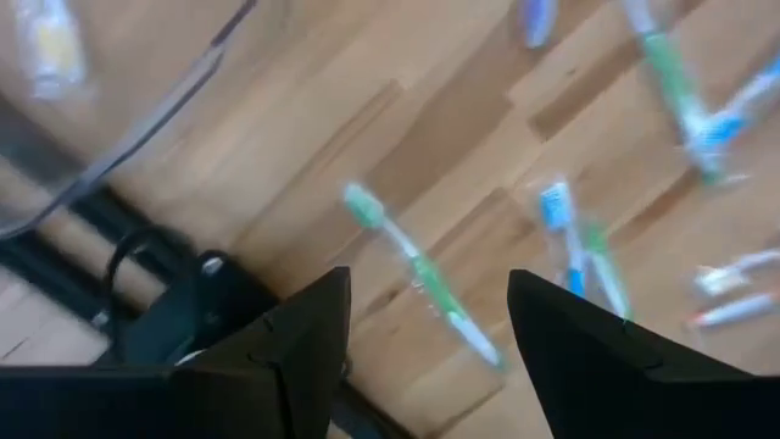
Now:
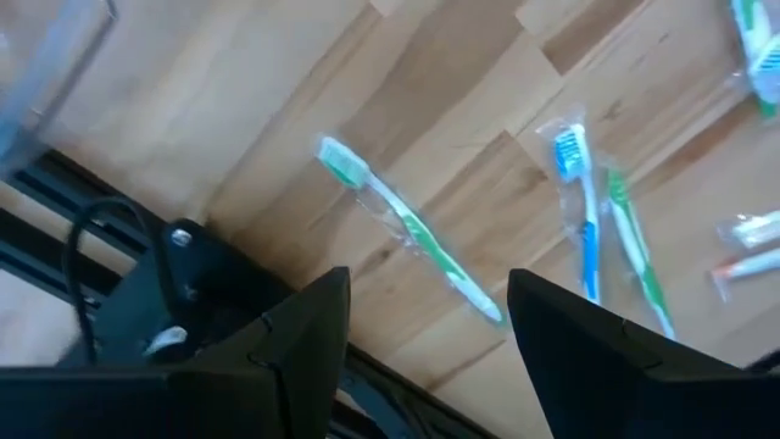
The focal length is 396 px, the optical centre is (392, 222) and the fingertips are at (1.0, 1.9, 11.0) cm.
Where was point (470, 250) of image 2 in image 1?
[471, 291]
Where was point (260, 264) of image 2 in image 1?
[276, 299]
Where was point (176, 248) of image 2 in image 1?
[205, 276]
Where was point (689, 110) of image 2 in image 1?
[647, 176]
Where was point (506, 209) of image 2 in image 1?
[502, 254]
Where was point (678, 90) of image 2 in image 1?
[637, 159]
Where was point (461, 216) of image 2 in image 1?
[463, 260]
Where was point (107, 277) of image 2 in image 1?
[134, 305]
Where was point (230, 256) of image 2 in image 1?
[254, 288]
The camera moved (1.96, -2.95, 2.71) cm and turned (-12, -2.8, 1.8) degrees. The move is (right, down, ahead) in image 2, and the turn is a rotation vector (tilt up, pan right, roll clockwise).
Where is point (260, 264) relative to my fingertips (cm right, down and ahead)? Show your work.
In image 1: (276, 299)
Lens distortion: small
With the camera's turn undone = (276, 299) rotated by (12, 2.8, -1.8) degrees = (300, 218)
Disparity in y = 218 - 264 = -46 px
Pixels from centre = 218 - 222 = -4 px
Depth = (focal length * move down - pixels from centre * move ahead) / disparity = (396 * (-2.95) - (-4) * 2.71) / (-46) = (-1168.2 - (-10.84)) / (-46) = -1157.36 / (-46) = 25.2 cm
Right of the camera = (x - centre x) * depth / focal length = (260 - 392) * 25.2 / 396 = -8.4 cm
Down from the camera = (y - centre y) * depth / focal length = (264 - 222) * 25.2 / 396 = 2.7 cm
Offset = (right, down, depth) - fingertips = (-8.4, 2.7, 25.2) - (1.0, 1.9, 11.0) = (-9.4, 0.8, 14.2) cm
If I closed now, would that point be between the fingertips? no
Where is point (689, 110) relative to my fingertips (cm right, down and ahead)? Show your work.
In image 1: (647, 176)
Lens distortion: small
With the camera's turn undone = (647, 176) rotated by (12, 2.8, -1.8) degrees = (686, 76)
Disparity in y = 76 - 110 = -34 px
Pixels from centre = 76 - 222 = -146 px
Depth = (focal length * move down - pixels from centre * move ahead) / disparity = (396 * (-2.95) - (-146) * 2.71) / (-34) = (-1168.2 - (-395.66)) / (-34) = -772.54 / (-34) = 22.7 cm
Right of the camera ~ 17.2 cm
Down from the camera ~ -6.6 cm
Offset = (right, down, depth) - fingertips = (17.2, -6.6, 22.7) - (1.0, 1.9, 11.0) = (16.2, -8.5, 11.7) cm
If I closed now, would that point be between the fingertips? no
